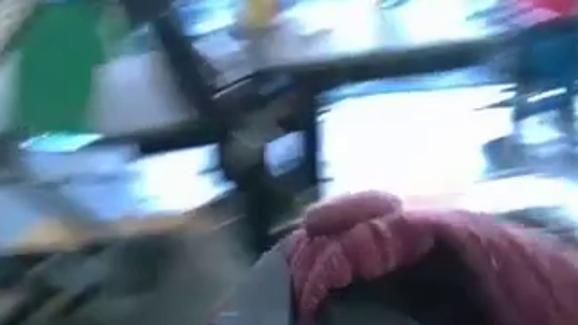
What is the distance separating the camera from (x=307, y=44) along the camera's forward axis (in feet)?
4.035

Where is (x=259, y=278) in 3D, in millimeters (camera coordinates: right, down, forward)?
(-5, 18, 91)

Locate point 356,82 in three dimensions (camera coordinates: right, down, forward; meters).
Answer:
(0.129, -0.154, 1.153)

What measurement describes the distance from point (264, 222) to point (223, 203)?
6.0 cm

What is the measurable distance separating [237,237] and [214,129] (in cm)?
15.2

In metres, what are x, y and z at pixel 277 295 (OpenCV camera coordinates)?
(-0.002, 0.019, 0.084)

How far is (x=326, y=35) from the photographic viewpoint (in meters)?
1.311

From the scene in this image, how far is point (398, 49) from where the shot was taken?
1.161 m

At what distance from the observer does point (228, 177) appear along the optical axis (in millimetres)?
620

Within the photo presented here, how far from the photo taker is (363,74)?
3.784ft

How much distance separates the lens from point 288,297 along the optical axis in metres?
0.084

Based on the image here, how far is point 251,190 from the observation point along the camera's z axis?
2.083 ft

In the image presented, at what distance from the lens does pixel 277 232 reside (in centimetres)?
66.7

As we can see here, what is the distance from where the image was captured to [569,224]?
758 millimetres
